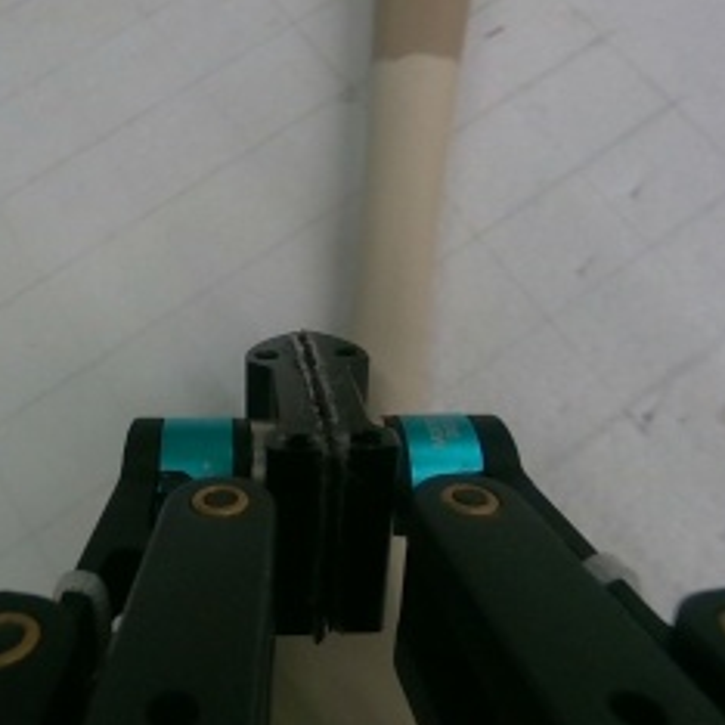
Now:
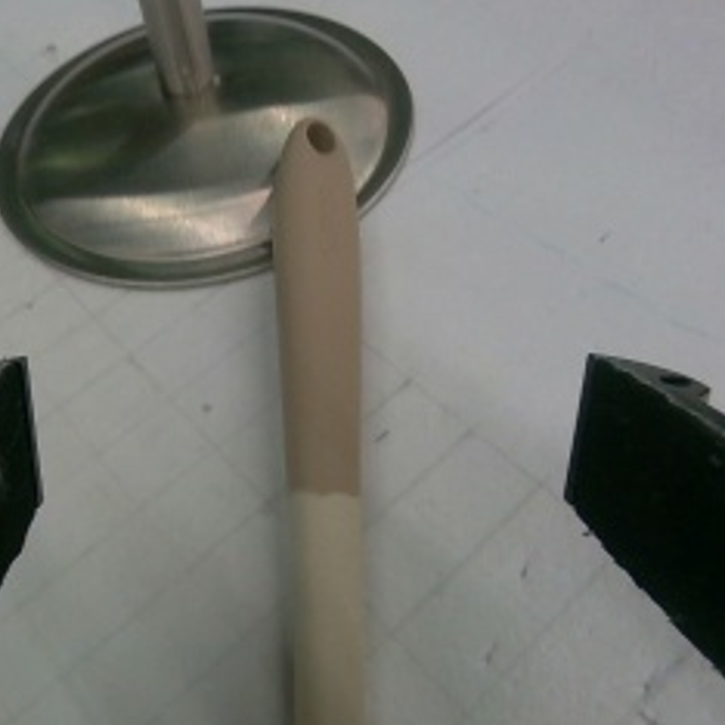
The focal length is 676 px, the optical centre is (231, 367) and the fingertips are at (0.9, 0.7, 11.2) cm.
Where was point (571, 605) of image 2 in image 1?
[682, 229]
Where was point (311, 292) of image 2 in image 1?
out of view
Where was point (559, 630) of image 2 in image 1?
[663, 251]
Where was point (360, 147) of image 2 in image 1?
out of view
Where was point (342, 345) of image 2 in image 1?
out of view
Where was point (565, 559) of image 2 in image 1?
[685, 183]
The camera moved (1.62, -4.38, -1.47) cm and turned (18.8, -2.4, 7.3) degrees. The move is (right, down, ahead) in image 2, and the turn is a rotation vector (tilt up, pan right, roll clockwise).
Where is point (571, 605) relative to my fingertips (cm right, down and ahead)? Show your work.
Match in image 1: (682, 229)
Lens distortion: small
Corrected for the turn = (682, 229) rotated by (-18.8, 2.4, -7.3) degrees = (704, 394)
Shift in y = 394 - 605 = -211 px
Pixels from centre = 394 - 367 = 27 px
Depth = (focal length * move down - pixels from centre * move ahead) / shift = (676 * (-4.38) - 27 * (-1.47)) / (-211) = (-2960.88 - (-39.69)) / (-211) = -2921.19 / (-211) = 13.8 cm
Right of the camera = (x - centre x) * depth / focal length = (571 - 231) * 13.8 / 676 = 6.9 cm
Down from the camera = (y - centre y) * depth / focal length = (605 - 367) * 13.8 / 676 = 4.9 cm
Offset = (right, down, depth) - fingertips = (6.9, 4.9, 13.8) - (0.9, 0.7, 11.2) = (6.0, 4.2, 2.6) cm
Would closing now pinch that exact spot? no
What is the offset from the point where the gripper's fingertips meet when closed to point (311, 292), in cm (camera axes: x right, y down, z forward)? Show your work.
Match in image 1: out of view, so can't triangulate
Depth: about 17.0 cm
Right of the camera = (x - centre x) * depth / focal length = (311 - 231) * 17.0 / 676 = 2.0 cm
Down from the camera = (y - centre y) * depth / focal length = (292 - 367) * 17.0 / 676 = -1.9 cm
Offset = (right, down, depth) - fingertips = (2.0, -1.9, 17.0) - (0.9, 0.7, 11.2) = (1.1, -2.6, 5.8) cm
Would closing now pinch that exact spot? no
